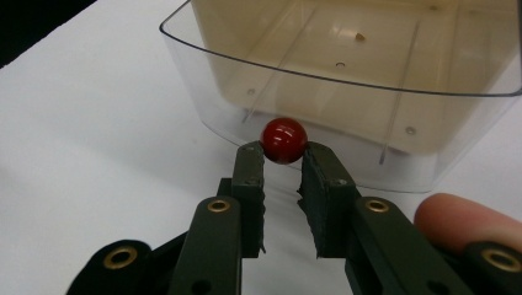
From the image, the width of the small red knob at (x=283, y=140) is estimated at 1.7cm.
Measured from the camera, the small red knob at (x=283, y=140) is 9.9cm away.
